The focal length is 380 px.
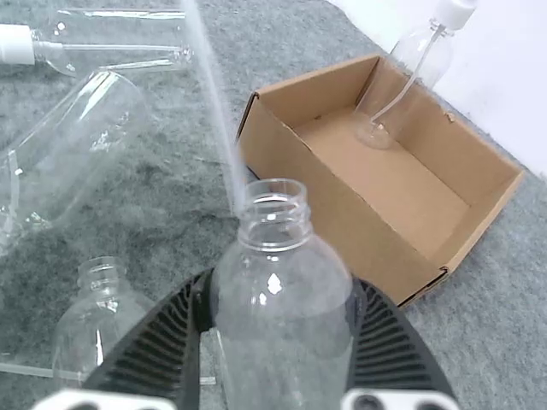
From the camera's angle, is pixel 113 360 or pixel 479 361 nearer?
pixel 113 360

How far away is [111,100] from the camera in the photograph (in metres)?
0.266

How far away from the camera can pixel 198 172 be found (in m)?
0.254

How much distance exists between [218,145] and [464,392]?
222 millimetres

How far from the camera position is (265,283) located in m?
0.109

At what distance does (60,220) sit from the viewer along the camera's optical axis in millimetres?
202

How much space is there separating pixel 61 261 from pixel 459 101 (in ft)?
1.417

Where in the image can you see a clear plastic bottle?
(278,283)

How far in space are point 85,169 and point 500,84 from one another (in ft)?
1.352

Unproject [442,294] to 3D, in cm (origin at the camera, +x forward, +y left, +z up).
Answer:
(26.7, -11.1, -6.1)

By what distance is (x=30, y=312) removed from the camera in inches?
6.81

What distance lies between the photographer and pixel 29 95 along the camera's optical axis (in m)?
0.244

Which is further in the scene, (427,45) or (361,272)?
(427,45)

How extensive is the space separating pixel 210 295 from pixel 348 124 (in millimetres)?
264

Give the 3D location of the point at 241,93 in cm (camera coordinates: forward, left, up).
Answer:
(32.3, 3.4, 9.4)

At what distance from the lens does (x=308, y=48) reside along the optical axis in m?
0.412

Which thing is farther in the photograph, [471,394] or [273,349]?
[471,394]

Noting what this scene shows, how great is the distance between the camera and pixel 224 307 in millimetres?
111
